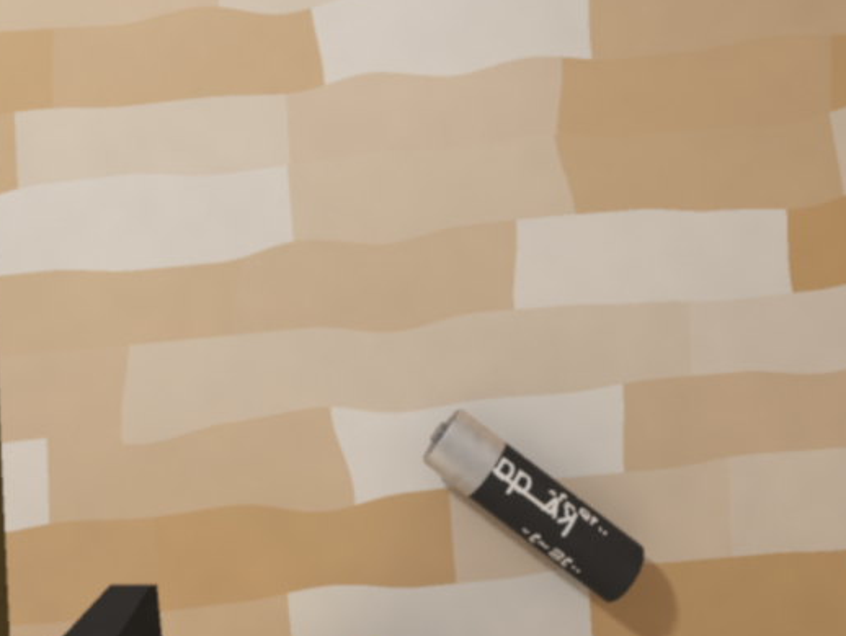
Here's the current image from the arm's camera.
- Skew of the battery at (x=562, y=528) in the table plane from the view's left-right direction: 37 degrees
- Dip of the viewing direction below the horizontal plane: 89 degrees
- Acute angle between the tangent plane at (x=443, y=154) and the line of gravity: 90 degrees
